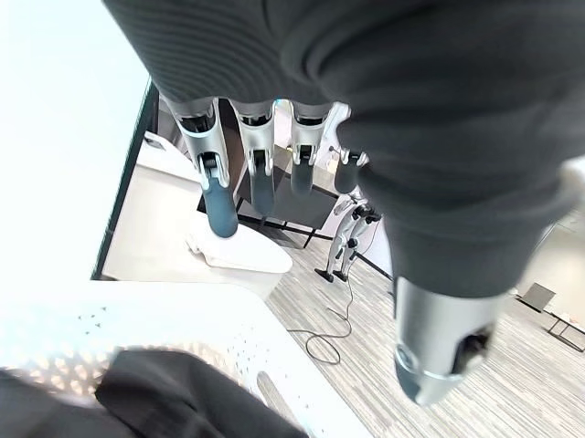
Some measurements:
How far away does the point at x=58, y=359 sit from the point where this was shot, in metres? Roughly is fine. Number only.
0.22
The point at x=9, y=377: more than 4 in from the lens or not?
Yep
